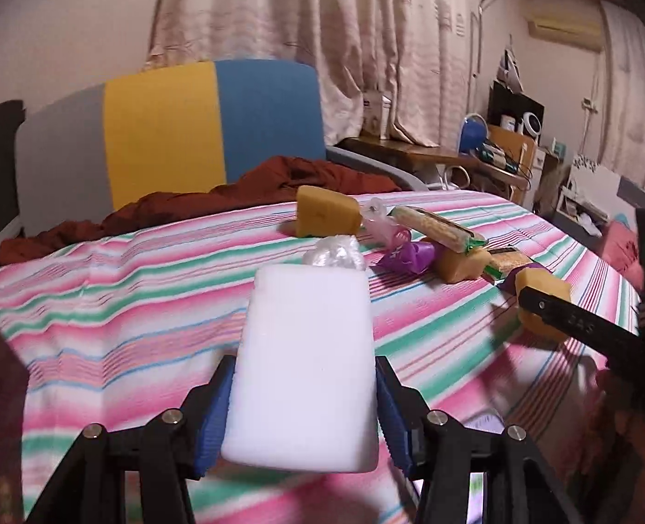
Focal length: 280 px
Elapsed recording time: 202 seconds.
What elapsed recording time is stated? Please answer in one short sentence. The stated elapsed recording time is 202 seconds.
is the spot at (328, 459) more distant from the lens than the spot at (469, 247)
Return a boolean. false
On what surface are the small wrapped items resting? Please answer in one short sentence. They are resting on a surface covered with a multicoloured striped cloth.
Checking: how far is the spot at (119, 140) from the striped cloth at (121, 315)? approximately 75.6 cm
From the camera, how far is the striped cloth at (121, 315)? approximately 19.8 cm
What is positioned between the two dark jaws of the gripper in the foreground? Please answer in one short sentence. A white rectangular block is positioned between the jaws.
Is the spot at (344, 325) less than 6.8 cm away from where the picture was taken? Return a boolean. false
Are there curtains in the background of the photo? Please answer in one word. Yes
